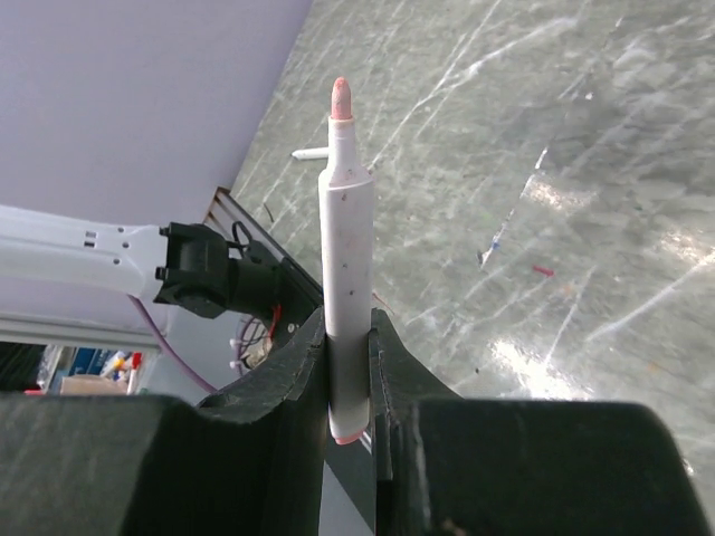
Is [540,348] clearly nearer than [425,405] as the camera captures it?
No

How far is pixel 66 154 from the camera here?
60.9 centimetres

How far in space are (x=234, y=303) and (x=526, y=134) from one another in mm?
341

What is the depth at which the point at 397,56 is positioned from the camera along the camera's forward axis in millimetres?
487

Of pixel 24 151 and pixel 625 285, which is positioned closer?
pixel 625 285

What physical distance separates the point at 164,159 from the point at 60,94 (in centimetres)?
15.2

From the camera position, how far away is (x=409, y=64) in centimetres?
46.9

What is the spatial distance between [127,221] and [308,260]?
36.0cm

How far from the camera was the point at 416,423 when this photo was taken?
0.112 ft

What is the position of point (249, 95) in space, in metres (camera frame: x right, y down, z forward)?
(-0.189, -0.276, 0.708)

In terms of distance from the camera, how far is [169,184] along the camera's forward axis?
70.2cm

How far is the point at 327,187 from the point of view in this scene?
3.87 inches

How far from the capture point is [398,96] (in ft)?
1.539

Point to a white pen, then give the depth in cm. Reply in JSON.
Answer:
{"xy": [344, 247], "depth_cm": 10.6}

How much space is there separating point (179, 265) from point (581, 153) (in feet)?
1.201

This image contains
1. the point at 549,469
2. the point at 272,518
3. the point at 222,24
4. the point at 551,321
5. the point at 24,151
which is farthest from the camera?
the point at 222,24

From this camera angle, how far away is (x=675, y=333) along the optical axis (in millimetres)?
245

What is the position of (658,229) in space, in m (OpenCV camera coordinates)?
(0.177, -0.022, 0.262)
